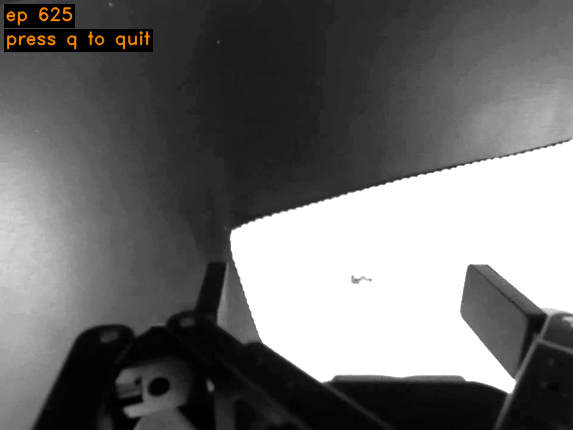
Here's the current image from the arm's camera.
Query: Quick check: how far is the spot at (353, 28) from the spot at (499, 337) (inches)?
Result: Somewhere around 4.4 inches.
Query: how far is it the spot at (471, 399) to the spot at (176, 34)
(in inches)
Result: Just about 5.4 inches.
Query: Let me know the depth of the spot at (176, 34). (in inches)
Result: It's about 5.8 inches away.
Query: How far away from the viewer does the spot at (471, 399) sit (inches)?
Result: Depth: 3.6 inches.
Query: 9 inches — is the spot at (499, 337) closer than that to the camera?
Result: Yes.
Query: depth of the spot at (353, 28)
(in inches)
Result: The spot at (353, 28) sits about 6.1 inches away.
